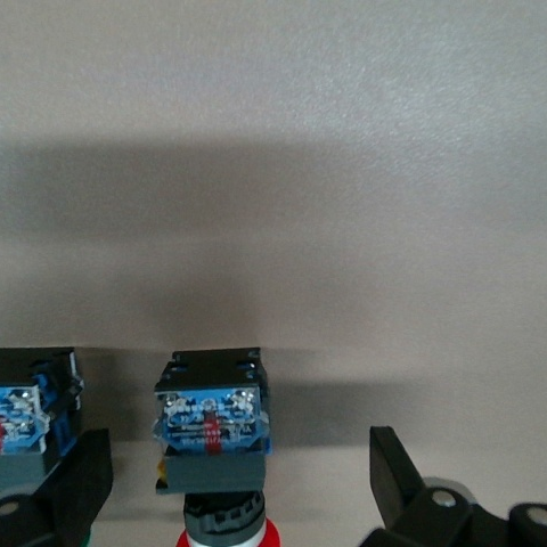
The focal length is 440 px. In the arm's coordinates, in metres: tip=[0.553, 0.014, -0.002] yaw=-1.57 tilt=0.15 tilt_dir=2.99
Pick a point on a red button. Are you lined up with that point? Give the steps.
Red button: pixel (211, 422)
Where the gripper would land: (240, 435)
Offset right in the picture ≈ -0.008 m
Offset up in the picture ≈ 0.018 m
Picture right, in the arm's axes = (cos(yaw), sin(yaw)) = (cos(-1.57), sin(-1.57)) = (0.001, -1.000)
Picture up, in the arm's axes = (-sin(yaw), cos(yaw)) = (1.000, 0.001)
Move = offset right × picture right + offset up × picture up = -0.008 × (0.001, -1.000) + 0.018 × (1.000, 0.001) = (0.018, 0.008) m
Goal = tip + move = (0.553, 0.014) + (0.018, 0.008) = (0.571, 0.022) m
Distance to move = √(0.018² + 0.008²) = 0.01970 m
Lined up (within 0.02 m)? 0.01970 < 0.02, so yes
